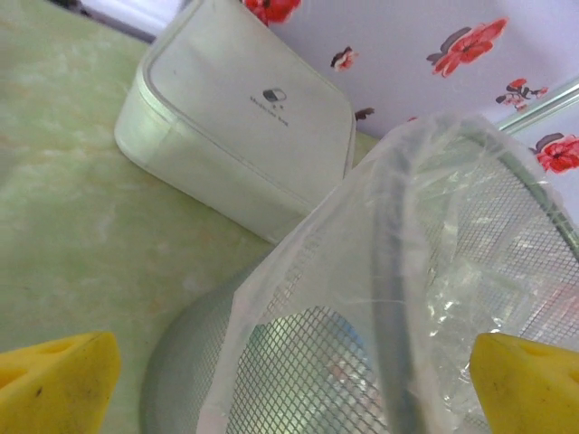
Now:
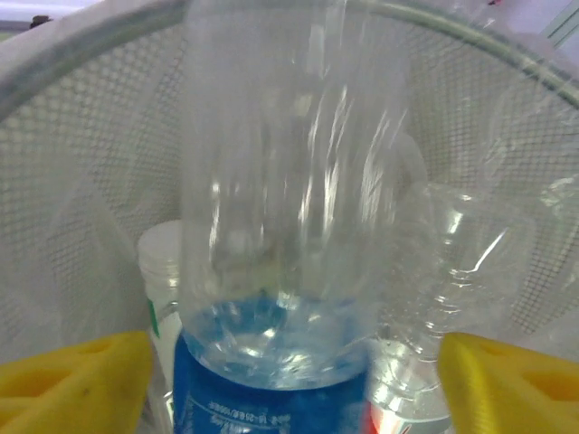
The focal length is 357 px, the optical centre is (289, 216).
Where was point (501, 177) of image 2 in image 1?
[507, 265]
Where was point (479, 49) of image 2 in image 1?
[528, 189]
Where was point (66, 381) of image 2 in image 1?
on the gripper
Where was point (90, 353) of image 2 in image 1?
on the gripper
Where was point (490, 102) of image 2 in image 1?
[520, 219]
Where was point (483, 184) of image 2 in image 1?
[494, 267]
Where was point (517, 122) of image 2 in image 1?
[530, 234]
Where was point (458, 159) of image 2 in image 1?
[484, 247]
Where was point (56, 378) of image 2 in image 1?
on the gripper
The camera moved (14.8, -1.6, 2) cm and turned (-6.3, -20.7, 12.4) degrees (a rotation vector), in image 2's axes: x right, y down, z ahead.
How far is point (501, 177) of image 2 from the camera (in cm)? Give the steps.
In image 1: (507, 265)
Lens distortion: small
Without the rotation = (507, 265) rotated by (6.3, 20.7, -12.4) degrees = (750, 152)
Parallax in x = 750 - 501 = 249 px
Pixels from centre = 750 - 289 = 461 px
Depth = (focal length · move right - pixels from centre · move ahead) / parallax = (357 · 14.8 - 461 · 2) / 249 = (5283.6 - 922) / 249 = 4361.6 / 249 = 17.5 cm
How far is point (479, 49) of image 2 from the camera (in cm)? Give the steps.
In image 1: (528, 189)
Lens distortion: small
Without the rotation = (528, 189) rotated by (6.3, 20.7, -12.4) degrees = (776, 35)
Parallax in x = 776 - 479 = 297 px
Pixels from centre = 776 - 289 = 487 px
Depth = (focal length · move right - pixels from centre · move ahead) / parallax = (357 · 14.8 - 487 · 2) / 297 = (5283.6 - 974) / 297 = 4309.6 / 297 = 14.5 cm
